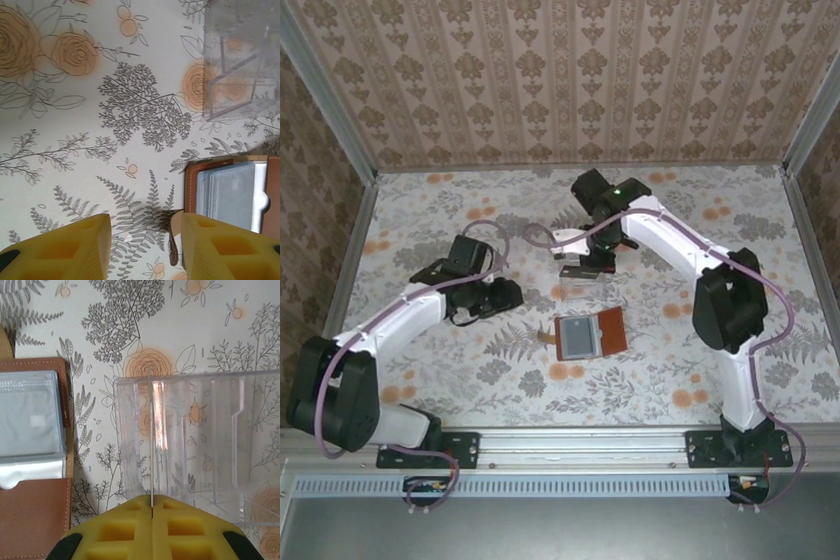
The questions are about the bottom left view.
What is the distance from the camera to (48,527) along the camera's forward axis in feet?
0.57

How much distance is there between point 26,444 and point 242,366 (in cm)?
19.0

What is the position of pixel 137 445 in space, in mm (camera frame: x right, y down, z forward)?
(-2, 23, 200)

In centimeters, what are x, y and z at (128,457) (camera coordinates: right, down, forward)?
(-1.0, 3.3, 20.1)

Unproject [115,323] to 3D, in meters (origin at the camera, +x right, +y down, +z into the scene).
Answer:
(-0.020, -0.078, 0.185)

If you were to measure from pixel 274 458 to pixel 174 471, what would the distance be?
94mm

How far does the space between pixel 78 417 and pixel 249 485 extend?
6.57 inches

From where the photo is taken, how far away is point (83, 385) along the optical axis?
0.628ft

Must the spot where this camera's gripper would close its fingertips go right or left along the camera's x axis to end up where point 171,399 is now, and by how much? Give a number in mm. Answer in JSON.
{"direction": "right", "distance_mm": 22}

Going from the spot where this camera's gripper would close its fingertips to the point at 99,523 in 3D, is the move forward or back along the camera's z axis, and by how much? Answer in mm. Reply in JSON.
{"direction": "back", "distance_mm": 24}

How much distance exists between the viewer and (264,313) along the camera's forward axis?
185mm

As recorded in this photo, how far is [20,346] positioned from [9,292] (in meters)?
0.04

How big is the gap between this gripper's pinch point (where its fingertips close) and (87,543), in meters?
0.04

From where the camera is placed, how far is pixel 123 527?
72 mm

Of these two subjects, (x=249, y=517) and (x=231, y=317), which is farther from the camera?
(x=249, y=517)

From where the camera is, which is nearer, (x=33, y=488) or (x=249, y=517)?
(x=33, y=488)

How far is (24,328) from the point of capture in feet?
0.60

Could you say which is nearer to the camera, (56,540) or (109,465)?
(56,540)

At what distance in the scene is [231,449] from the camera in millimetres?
202

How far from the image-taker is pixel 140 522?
0.226 feet

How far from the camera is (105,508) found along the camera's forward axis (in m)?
0.21

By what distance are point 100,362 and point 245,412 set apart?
133mm

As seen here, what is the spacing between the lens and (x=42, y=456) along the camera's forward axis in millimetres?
185

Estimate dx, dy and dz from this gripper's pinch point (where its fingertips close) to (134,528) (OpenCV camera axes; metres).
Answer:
(-0.007, -0.002, -0.022)

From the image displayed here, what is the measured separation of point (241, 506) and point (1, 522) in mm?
205
